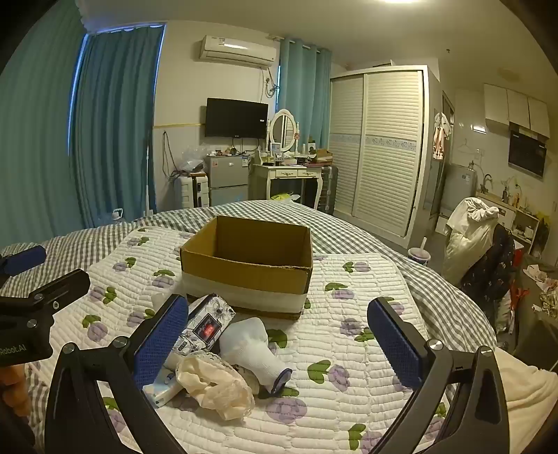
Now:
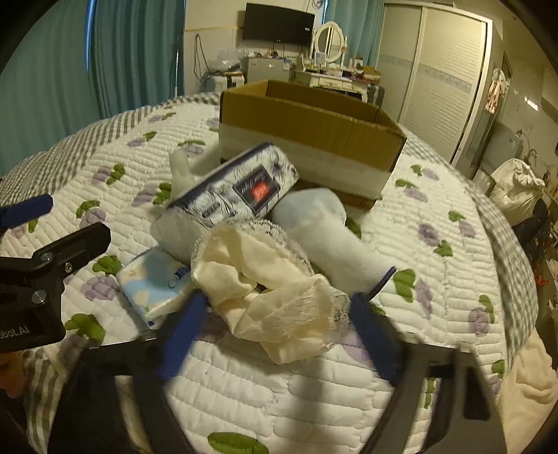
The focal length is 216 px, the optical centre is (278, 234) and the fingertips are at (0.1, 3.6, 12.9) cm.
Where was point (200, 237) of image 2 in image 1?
[178, 361]
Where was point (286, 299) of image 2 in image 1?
[222, 389]
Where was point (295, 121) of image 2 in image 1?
[231, 273]
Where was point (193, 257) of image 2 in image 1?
[176, 370]
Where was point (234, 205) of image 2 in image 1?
[194, 342]
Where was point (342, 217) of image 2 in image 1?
[262, 339]
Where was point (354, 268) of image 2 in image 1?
[264, 372]
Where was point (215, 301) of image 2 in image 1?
[190, 390]
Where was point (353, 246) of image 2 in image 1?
[264, 360]
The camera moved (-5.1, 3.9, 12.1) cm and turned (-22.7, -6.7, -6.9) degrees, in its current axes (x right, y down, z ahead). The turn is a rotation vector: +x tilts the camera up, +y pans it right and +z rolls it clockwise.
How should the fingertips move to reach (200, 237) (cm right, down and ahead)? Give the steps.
Same point in image 1: (178, 361)
Lens distortion: too large to triangulate
Depth ~ 11.9 cm
Right of the camera ~ -4.5 cm
Down from the camera ~ 0.2 cm
From the fingertips = (right, down, depth) - fingertips = (-4.5, 0.2, 11.9) - (0.1, 3.6, 12.9) = (-4.6, -3.4, -1.0) cm
If I closed now, would that point be between the fingertips? no
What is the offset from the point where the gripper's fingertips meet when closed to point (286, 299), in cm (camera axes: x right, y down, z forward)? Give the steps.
Same point in image 1: (222, 389)
Lens distortion: too large to triangulate
Depth ~ 10.2 cm
Right of the camera = (x - centre x) * depth / focal length = (286 - 278) * 10.2 / 216 = 0.4 cm
Down from the camera = (y - centre y) * depth / focal length = (299 - 234) * 10.2 / 216 = 3.1 cm
From the fingertips = (right, down, depth) - fingertips = (0.4, 3.1, 10.2) - (0.1, 3.6, 12.9) = (0.3, -0.5, -2.7) cm
If I closed now, would that point be between the fingertips? maybe
